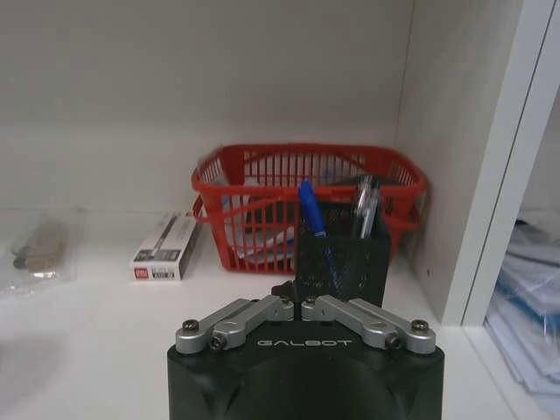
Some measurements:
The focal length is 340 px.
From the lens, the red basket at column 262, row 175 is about 20.1 inches away.
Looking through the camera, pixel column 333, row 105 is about 18.6 inches away.
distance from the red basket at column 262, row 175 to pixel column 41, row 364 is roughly 13.4 inches
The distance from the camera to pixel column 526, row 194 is 19.9 inches.
